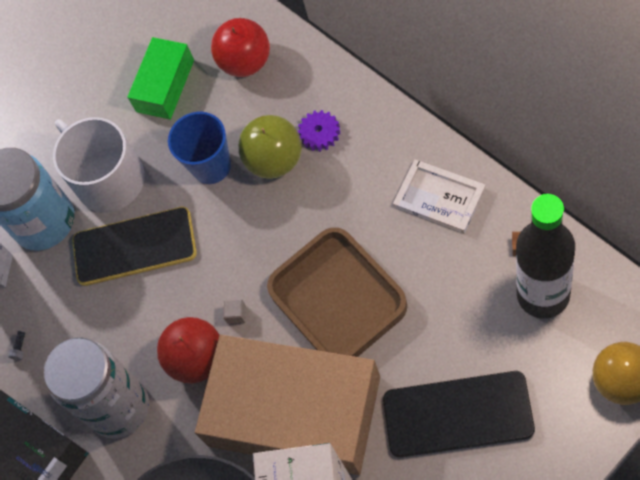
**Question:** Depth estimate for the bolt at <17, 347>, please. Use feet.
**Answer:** 4.7 ft

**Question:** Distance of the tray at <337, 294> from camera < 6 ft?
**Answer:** yes

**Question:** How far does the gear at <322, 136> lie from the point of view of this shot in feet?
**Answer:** 4.8 ft

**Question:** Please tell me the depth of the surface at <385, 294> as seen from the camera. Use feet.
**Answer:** 4.6 ft

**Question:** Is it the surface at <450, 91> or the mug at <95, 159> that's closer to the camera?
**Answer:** the mug at <95, 159>

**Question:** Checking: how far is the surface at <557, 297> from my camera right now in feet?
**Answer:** 4.2 ft

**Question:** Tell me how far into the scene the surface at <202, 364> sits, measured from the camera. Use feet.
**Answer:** 4.4 ft

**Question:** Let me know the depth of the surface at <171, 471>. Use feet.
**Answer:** 4.3 ft

